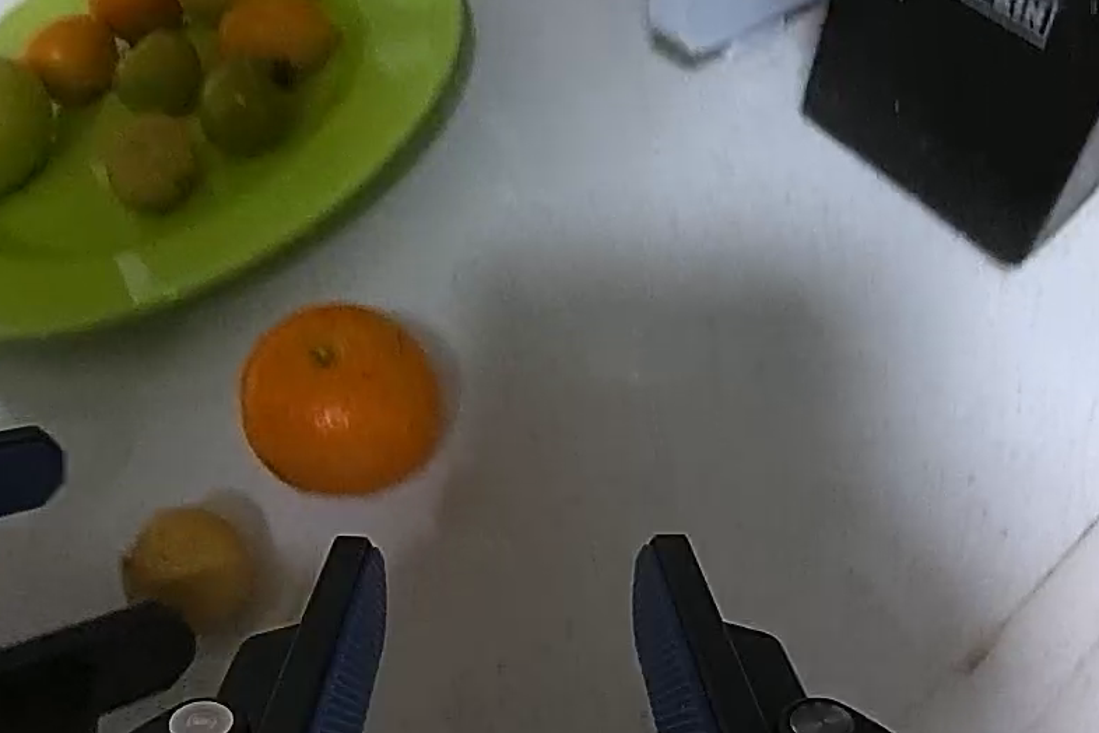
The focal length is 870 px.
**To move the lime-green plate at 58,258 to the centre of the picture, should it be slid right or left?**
Right.

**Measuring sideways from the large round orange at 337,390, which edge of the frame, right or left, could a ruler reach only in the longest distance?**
Right.

